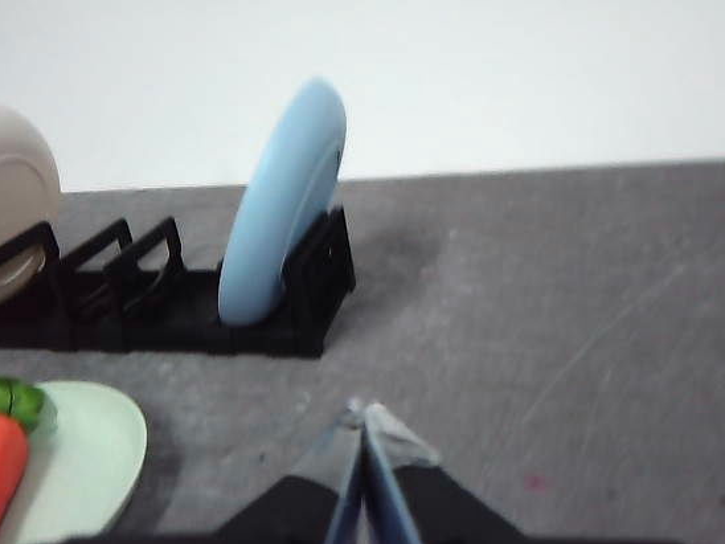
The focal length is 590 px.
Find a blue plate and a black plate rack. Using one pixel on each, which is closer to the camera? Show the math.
Blue plate: pixel (289, 193), depth ≈ 37.3 cm
Black plate rack: pixel (121, 306), depth ≈ 47.9 cm
Comparison: 37.3 < 47.9
Closer to the camera: blue plate
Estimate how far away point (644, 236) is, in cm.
54.7
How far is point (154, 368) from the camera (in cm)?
46.7
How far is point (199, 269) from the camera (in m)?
0.615
